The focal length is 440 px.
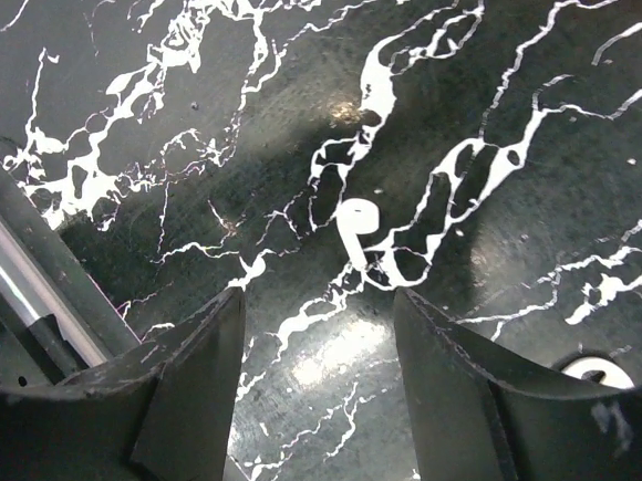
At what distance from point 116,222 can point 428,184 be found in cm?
15.7

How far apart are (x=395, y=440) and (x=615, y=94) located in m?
0.176

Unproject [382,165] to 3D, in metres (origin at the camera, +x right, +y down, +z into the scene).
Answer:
(0.027, -0.033, 0.190)

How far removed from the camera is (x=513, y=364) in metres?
0.081

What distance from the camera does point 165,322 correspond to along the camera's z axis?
22.5 centimetres

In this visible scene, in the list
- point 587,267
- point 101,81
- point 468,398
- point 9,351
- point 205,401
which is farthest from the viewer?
point 9,351

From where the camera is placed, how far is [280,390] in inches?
8.49

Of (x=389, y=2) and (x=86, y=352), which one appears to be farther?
(x=86, y=352)

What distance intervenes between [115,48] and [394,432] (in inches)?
9.06

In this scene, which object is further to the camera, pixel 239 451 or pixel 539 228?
pixel 239 451

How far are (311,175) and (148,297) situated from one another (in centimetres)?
10.8

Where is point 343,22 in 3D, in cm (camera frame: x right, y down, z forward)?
(1.0, -9.4, 18.5)

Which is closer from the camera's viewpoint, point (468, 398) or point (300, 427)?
point (468, 398)

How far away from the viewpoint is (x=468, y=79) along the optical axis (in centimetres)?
17.7

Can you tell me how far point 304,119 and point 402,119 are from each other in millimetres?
43

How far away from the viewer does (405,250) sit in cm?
19.3

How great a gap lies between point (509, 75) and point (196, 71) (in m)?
0.138

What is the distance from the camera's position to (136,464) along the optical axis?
0.064 meters

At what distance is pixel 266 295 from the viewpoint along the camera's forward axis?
21.0cm

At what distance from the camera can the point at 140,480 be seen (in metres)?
0.067

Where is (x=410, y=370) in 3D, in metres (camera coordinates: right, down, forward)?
(0.024, 0.036, 0.119)

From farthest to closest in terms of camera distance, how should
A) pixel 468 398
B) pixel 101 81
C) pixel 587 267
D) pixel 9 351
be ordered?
pixel 9 351 > pixel 101 81 > pixel 587 267 > pixel 468 398

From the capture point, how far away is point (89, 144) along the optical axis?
22.0cm
